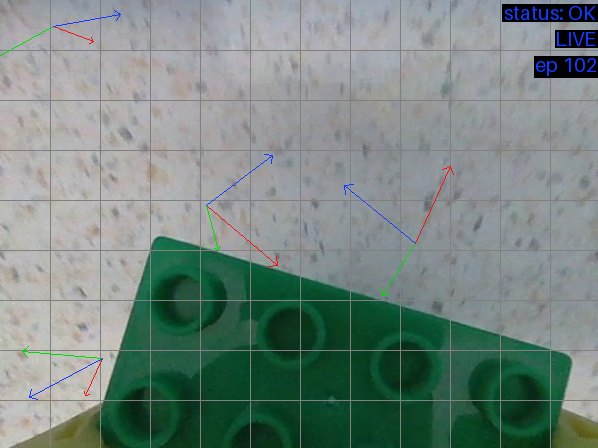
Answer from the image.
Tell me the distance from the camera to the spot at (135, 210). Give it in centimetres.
about 17.5 cm
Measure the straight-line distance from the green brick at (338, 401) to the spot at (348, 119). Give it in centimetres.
about 11.2 cm
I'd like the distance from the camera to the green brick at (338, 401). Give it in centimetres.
about 7.6 cm
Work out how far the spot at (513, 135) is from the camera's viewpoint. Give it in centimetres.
about 16.7 cm
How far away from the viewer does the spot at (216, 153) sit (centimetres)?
about 17.5 cm
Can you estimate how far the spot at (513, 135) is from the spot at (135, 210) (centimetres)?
about 12.0 cm
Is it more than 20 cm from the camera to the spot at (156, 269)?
no
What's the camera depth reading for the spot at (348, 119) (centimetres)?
about 17.2 cm
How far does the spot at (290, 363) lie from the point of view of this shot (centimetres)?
about 7.4 cm
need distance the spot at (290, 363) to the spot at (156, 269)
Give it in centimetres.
about 2.5 cm
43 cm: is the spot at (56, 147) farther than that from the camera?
no
